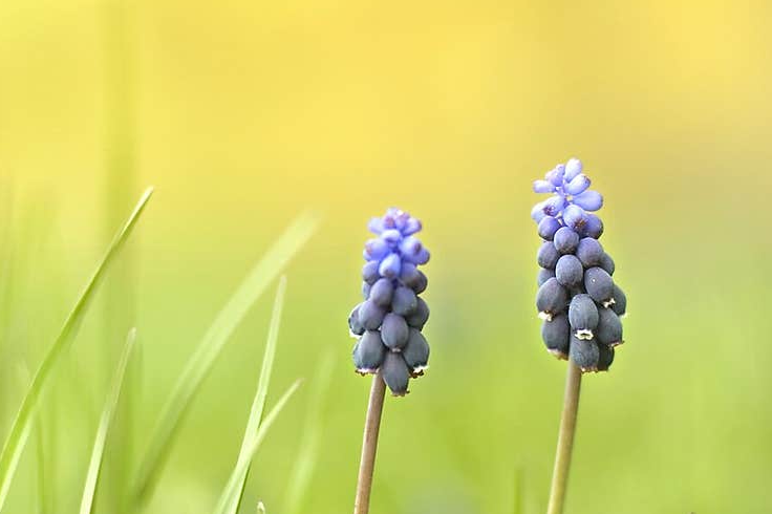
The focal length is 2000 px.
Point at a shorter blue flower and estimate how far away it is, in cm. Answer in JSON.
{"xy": [392, 302], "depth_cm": 34.4}
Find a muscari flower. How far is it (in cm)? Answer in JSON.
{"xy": [575, 272], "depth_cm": 35.2}
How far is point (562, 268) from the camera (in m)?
0.352
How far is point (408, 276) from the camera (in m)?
0.343
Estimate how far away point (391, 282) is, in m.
0.344
